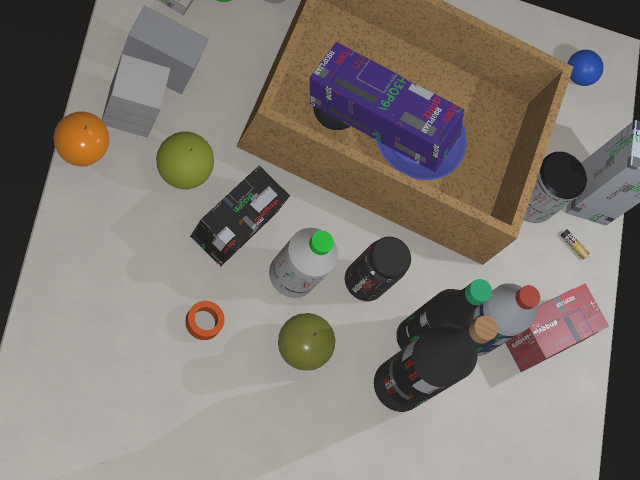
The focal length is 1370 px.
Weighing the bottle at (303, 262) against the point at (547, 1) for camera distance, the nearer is the bottle at (303, 262).
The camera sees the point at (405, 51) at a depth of 6.8 feet.
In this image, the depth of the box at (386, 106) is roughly 6.1 feet.
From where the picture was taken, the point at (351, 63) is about 6.2 feet away.
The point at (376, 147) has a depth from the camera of 6.6 feet.
